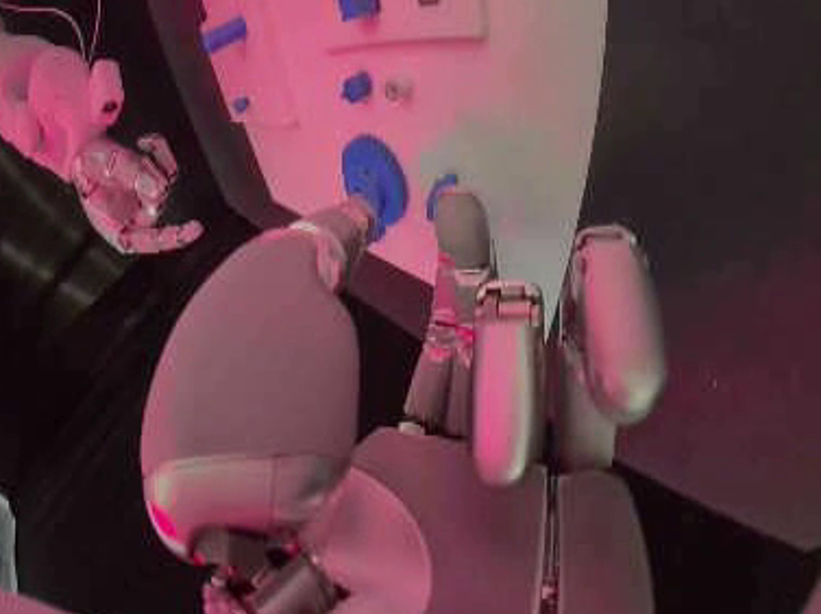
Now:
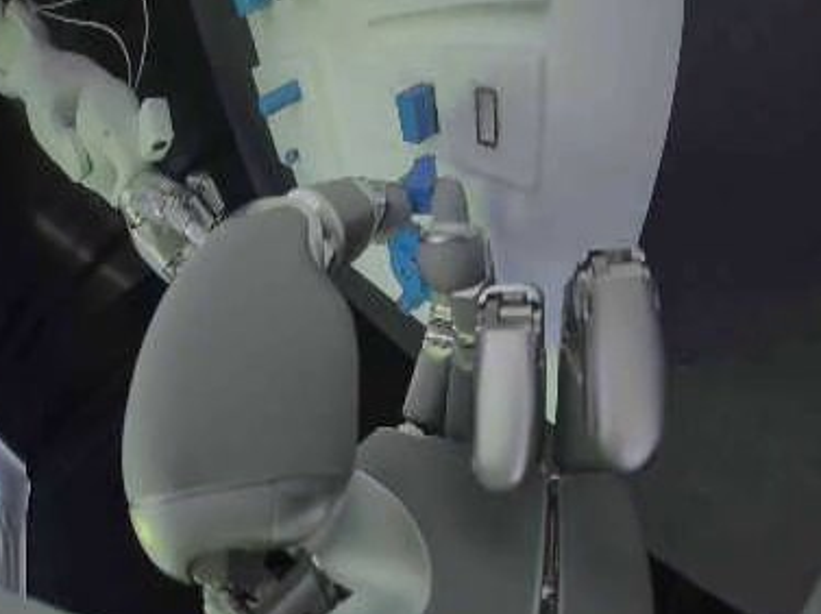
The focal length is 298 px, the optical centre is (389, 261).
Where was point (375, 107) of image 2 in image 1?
[318, 14]
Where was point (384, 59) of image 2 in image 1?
out of view
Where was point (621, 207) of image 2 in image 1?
[578, 32]
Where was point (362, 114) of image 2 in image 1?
[306, 26]
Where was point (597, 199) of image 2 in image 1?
[551, 29]
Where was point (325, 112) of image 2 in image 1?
[271, 40]
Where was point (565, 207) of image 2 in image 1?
[518, 51]
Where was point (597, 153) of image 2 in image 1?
out of view
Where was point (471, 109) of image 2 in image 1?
out of view
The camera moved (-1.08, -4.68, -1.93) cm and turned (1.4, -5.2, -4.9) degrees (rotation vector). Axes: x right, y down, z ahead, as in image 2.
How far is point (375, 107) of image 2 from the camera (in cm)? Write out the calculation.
In image 1: (318, 14)
Lens distortion: too large to triangulate
Estimated depth ≈ 19.5 cm
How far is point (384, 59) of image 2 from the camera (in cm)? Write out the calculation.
In image 1: out of view, so can't triangulate
Estimated depth ≈ 16.7 cm
